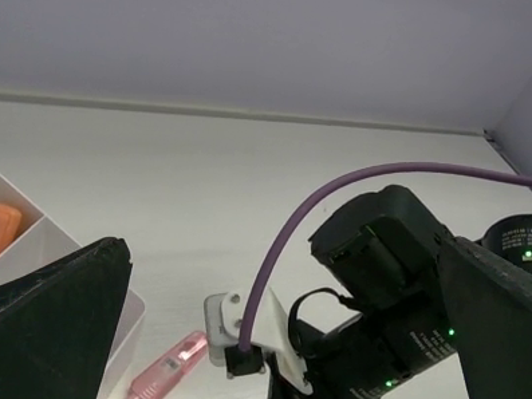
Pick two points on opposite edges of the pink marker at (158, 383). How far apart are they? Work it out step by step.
Real size ≈ 2.7 cm
Endpoints: (145, 370), (168, 393)
Size in pixels = √((168 − 145)² + (393 − 370)²) = 33 px
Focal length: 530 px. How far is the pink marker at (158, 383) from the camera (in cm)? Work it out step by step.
Distance = focal length × real size ÷ size in pixels = 530 × 2.7 ÷ 33 = 43.4 cm
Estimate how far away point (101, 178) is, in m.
0.596
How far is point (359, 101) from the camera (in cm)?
90.5
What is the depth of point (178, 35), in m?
0.706
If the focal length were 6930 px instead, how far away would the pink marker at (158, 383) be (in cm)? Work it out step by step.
Distance = focal length × real size ÷ size in pixels = 6930 × 2.7 ÷ 33 = 567.0 cm
